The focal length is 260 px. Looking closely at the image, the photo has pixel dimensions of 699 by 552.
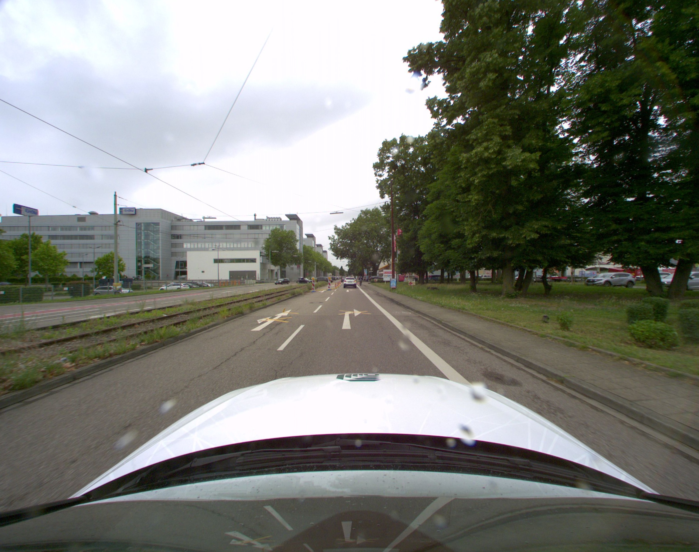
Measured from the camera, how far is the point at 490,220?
20646 millimetres

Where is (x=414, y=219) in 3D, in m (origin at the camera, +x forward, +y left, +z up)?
(40.45, -9.33, 8.38)

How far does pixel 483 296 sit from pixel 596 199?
822 cm

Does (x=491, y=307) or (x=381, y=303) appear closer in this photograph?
(x=491, y=307)

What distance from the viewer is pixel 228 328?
820 centimetres

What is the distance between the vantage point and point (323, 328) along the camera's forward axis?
790cm

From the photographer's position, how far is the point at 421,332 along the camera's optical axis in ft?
24.4

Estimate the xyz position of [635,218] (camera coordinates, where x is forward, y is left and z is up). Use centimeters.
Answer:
(1300, -1397, 277)

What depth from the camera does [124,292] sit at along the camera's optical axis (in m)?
28.4

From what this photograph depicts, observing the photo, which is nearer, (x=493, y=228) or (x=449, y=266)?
(x=493, y=228)

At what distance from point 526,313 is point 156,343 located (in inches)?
473

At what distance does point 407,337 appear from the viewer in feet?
22.4

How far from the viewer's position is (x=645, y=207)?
12.9 m

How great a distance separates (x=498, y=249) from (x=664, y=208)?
727 cm

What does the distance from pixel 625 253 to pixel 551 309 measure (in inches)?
236

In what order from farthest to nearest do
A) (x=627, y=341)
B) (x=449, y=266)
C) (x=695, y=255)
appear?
(x=449, y=266) → (x=695, y=255) → (x=627, y=341)

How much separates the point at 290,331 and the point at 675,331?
376 inches

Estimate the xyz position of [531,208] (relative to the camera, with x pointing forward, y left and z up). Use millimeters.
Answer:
(18450, -12505, 4607)

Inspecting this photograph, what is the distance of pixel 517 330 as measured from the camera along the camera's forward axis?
683 cm

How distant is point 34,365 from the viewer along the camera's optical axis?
155 inches

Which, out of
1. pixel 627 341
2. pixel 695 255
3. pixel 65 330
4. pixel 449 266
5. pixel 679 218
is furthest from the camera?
pixel 449 266

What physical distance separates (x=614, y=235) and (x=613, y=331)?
1047cm
